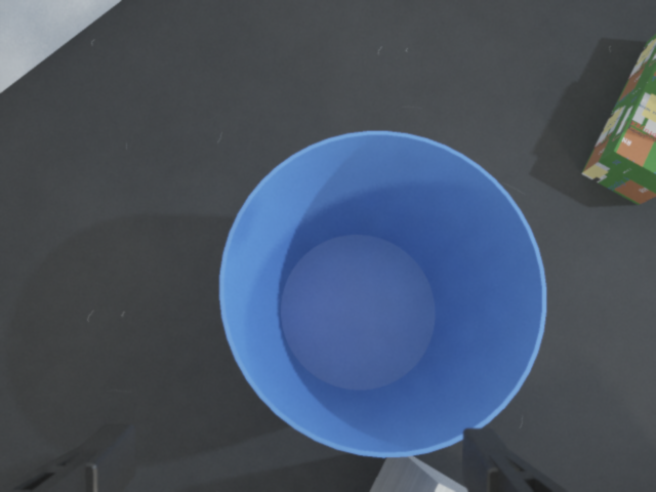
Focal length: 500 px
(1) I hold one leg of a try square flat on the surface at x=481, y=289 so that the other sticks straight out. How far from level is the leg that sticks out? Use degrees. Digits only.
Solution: 11
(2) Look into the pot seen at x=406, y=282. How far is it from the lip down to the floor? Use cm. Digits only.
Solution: 9.2
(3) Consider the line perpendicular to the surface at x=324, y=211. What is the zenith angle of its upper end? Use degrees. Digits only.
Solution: 77
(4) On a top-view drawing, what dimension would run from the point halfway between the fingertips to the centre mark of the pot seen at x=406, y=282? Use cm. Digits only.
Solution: 6.2
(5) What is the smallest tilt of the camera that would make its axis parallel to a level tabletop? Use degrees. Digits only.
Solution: 76
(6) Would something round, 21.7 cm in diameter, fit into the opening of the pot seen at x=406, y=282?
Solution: no
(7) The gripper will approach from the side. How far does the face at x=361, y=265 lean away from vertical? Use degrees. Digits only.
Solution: 90
